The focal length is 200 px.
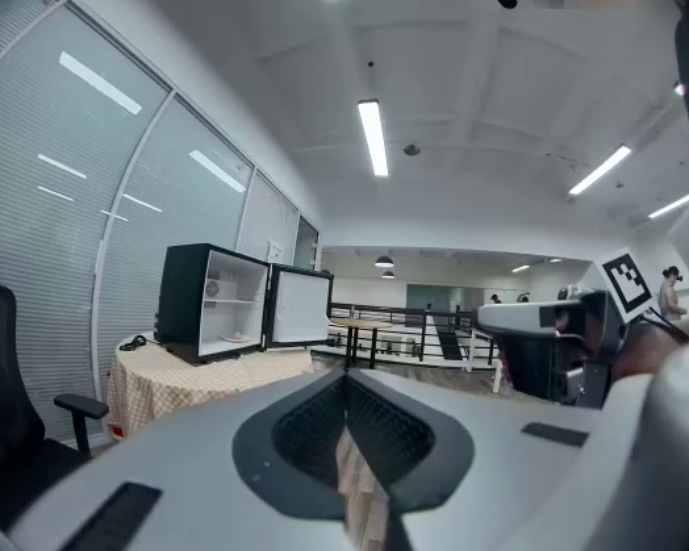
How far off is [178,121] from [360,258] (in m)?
4.34

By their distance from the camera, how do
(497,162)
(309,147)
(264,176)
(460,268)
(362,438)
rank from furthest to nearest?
(460,268) → (497,162) → (309,147) → (264,176) → (362,438)

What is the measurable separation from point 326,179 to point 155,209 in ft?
10.78

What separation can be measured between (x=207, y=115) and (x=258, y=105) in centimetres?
84.7

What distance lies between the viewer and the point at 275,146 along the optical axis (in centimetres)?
219.9

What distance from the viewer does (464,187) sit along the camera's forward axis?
3.31 m

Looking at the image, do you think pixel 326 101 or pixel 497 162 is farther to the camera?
pixel 497 162

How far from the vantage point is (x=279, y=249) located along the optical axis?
8.298 feet

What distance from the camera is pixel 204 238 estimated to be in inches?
55.77

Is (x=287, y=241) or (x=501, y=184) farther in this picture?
(x=501, y=184)

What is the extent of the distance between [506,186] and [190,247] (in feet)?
15.63

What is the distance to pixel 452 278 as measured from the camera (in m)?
4.51

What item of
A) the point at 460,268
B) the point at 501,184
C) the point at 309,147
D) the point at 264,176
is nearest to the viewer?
the point at 264,176

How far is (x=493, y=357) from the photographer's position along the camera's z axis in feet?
9.51

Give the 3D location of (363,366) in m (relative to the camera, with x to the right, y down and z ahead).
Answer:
(0.309, 1.450, 3.018)

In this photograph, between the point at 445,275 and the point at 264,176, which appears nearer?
the point at 264,176

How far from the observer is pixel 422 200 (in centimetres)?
350.2

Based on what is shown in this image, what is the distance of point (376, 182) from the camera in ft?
12.23

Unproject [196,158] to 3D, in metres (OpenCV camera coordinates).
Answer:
(-1.171, -0.939, 1.226)

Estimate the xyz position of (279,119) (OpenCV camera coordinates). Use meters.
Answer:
(-0.847, -2.081, 2.165)

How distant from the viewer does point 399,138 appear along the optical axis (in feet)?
9.12

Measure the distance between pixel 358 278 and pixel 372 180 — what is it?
89.47 inches

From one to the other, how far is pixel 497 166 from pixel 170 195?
15.195 ft
